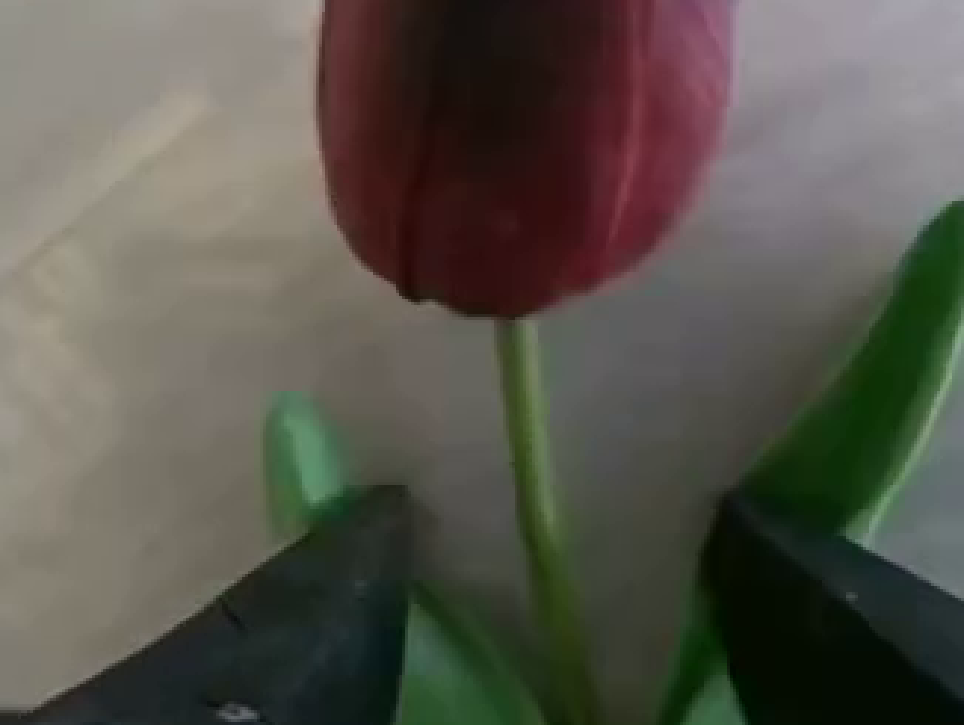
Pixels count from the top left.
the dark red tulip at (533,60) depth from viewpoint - 8.5 centimeters.
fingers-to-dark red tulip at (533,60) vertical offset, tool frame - 5.2 centimeters up.
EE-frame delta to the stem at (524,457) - 0.2 centimeters to the left, 1.0 centimeters up, 0.2 centimeters back.
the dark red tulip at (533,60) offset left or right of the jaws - 0.3 centimeters to the left.
